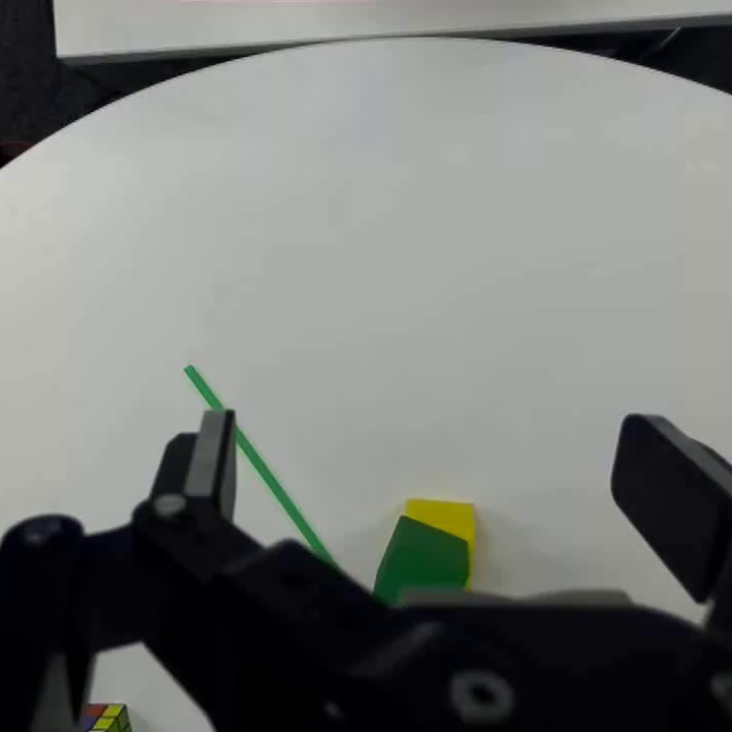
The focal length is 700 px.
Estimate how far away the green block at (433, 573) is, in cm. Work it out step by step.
Physical size ≈ 5.4 cm
Endpoints: (383, 554), (465, 586)
Size in the image = √((465 - 383)² + (586 - 554)²) = 88 px
Distance from the camera = focal length · physical size / size in the image = 700 · 5.4 / 88 = 43.0 cm
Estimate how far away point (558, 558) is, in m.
0.525
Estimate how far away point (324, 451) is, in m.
0.552
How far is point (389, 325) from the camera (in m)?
0.525
